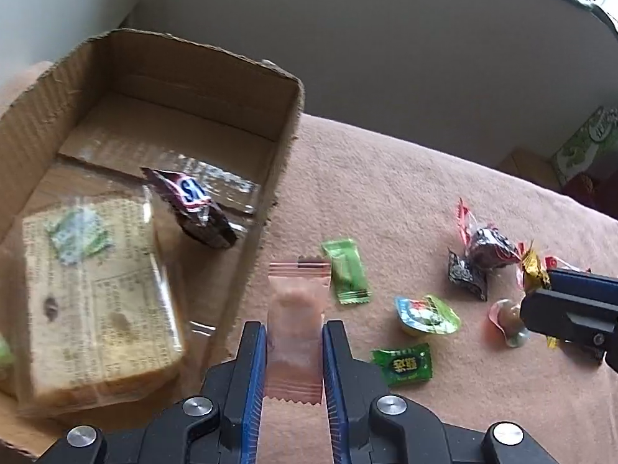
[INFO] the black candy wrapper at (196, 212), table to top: 6.4 centimeters
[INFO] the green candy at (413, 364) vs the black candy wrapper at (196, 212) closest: the black candy wrapper
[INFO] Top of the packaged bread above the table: 4.2 centimeters
